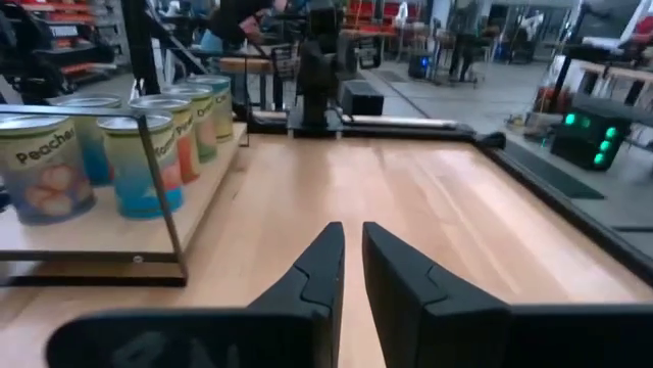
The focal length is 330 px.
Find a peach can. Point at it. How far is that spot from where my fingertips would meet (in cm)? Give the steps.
Where the fingertips would meet: pixel (358, 240), depth: about 10.9 cm
Peach can: pixel (45, 175), depth: about 31.1 cm
Ahead = object depth - fingertip depth = 31.1 - 10.9 = 20.2 cm
Right of the fingertips: about -27.8 cm
Down from the fingertips: about -2.7 cm
Total distance = sqrt(ahead^2 + right^2 + down^2) = sqrt(20.2^2 + (-27.8)^2 + (-2.7)^2) = 34.5 cm
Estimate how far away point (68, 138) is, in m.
0.32
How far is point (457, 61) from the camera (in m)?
4.97
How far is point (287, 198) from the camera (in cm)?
48.6
